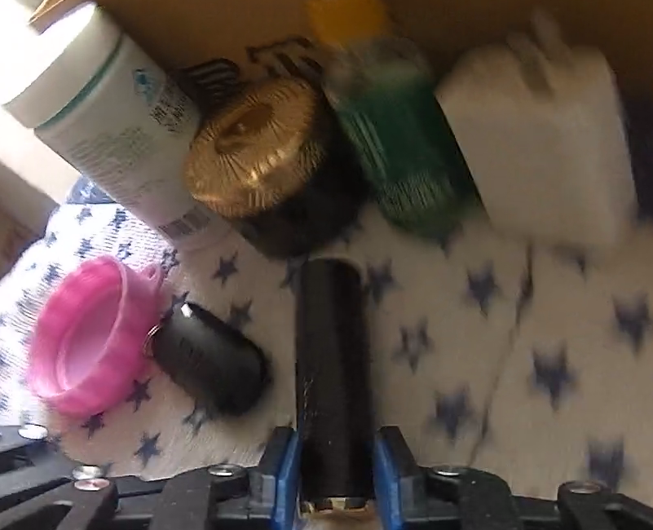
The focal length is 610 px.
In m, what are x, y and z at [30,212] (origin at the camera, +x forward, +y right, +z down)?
(1.195, -0.633, -0.120)

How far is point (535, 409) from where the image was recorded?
175 millimetres

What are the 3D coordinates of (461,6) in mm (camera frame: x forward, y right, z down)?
(186, 44, -86)

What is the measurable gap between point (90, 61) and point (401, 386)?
0.557ft

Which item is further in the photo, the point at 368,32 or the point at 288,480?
the point at 368,32

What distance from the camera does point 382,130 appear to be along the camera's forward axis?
0.613 ft

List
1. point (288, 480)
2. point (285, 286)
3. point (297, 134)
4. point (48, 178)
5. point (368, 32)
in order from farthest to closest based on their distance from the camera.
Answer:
point (48, 178) → point (285, 286) → point (297, 134) → point (368, 32) → point (288, 480)

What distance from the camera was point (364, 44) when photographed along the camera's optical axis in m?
0.17

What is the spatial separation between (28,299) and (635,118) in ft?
1.21

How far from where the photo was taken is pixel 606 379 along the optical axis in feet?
0.55

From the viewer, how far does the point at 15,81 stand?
21.9 centimetres

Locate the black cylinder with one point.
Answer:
(333, 373)

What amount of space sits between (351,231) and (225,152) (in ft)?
0.20

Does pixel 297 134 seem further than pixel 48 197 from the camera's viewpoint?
No

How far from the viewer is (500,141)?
164mm

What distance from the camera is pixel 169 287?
11.86 inches

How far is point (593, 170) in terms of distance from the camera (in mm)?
155

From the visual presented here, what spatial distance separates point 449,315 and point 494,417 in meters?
0.04
